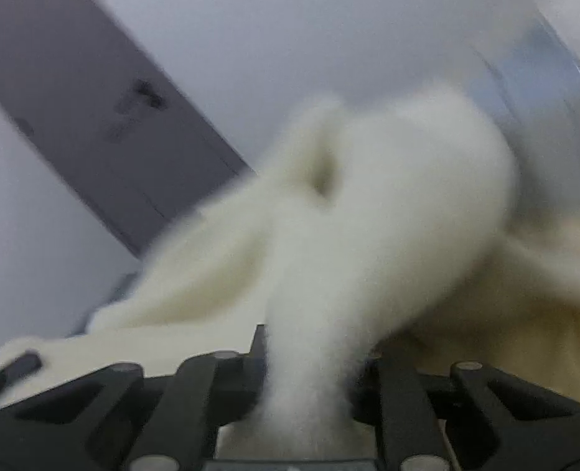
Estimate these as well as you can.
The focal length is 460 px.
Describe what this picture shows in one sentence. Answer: A black gripper is up close to a bunched, cream-coloured piece of soft material, with a blurry, tilted room with a grey door behind it.
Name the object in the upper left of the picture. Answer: A grey door with a dark handle.
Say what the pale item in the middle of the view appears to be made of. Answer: It appears to be made of soft fabric.
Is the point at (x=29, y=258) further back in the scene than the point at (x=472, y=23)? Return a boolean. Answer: true
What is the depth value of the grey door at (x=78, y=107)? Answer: approx. 168.3 cm
